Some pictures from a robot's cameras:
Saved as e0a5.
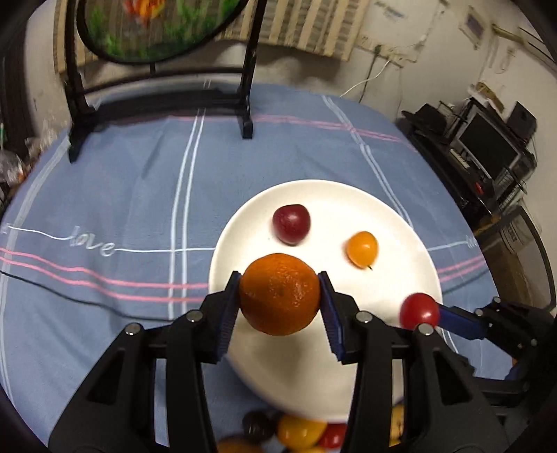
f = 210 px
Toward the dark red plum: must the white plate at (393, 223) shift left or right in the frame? left
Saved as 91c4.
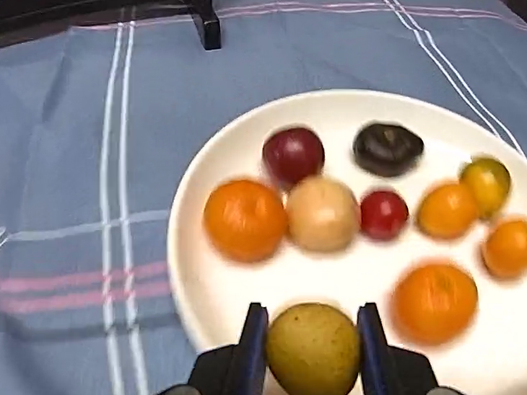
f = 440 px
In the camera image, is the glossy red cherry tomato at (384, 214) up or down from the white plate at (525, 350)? up
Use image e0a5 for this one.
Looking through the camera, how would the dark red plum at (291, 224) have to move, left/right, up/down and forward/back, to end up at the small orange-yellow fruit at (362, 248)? right 7.5 cm, down 2.6 cm, forward 0.6 cm
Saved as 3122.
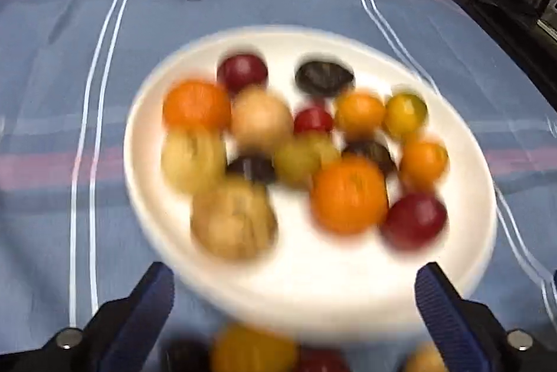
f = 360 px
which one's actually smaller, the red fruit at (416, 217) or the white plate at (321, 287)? the red fruit
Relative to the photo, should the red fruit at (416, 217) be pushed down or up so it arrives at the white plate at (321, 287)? down
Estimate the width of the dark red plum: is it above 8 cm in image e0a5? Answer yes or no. no
